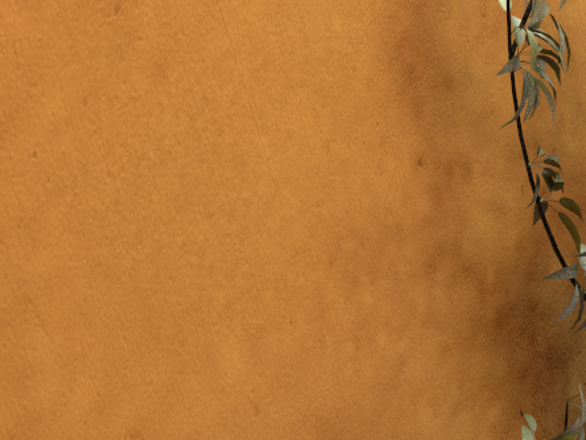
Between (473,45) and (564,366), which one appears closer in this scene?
(473,45)

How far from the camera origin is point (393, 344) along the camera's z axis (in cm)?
183

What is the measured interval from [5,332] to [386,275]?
67cm

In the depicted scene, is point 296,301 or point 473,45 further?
point 473,45

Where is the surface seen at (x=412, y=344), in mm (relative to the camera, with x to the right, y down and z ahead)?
(191, 199, 1867)

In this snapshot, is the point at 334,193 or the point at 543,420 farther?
the point at 543,420

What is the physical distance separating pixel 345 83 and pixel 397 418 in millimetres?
541

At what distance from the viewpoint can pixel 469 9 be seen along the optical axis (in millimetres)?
1920

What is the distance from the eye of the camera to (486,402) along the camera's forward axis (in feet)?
6.70

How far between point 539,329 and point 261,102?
0.85 meters

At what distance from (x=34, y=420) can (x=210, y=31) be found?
52cm

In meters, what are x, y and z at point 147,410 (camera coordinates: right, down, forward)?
(-0.18, 0.23, 1.47)

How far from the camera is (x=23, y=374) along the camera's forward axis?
4.38 ft

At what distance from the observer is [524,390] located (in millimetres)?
2137

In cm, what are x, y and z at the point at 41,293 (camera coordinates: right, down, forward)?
(-28, 8, 135)

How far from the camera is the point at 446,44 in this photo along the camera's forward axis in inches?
74.0

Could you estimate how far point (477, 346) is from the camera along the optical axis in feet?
6.59

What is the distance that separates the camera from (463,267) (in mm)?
1960

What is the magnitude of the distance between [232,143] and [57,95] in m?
0.28

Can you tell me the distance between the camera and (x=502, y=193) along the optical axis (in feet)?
6.67

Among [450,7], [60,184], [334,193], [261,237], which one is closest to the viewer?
[60,184]

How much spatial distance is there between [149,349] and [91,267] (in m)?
0.14

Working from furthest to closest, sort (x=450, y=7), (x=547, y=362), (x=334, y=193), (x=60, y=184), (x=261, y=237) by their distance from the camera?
(x=547, y=362), (x=450, y=7), (x=334, y=193), (x=261, y=237), (x=60, y=184)
